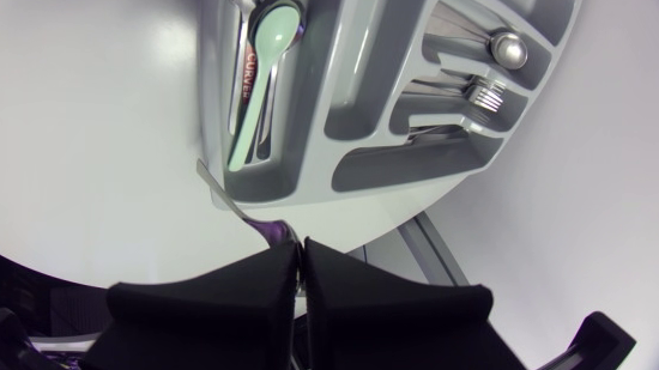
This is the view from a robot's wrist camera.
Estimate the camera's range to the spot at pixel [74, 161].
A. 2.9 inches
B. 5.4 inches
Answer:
B.
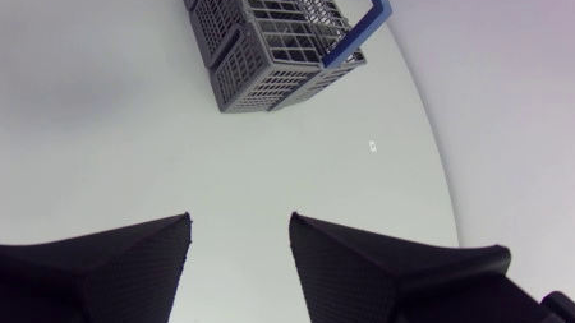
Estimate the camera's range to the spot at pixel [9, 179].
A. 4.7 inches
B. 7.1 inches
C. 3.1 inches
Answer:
B.
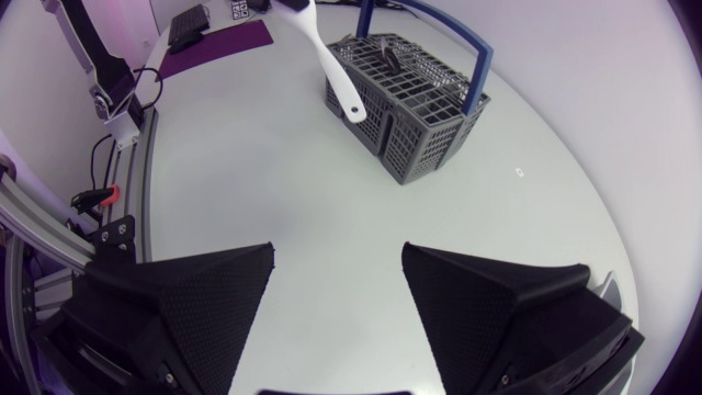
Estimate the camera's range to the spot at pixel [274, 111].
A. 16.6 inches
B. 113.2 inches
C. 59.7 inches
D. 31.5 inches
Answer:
A.
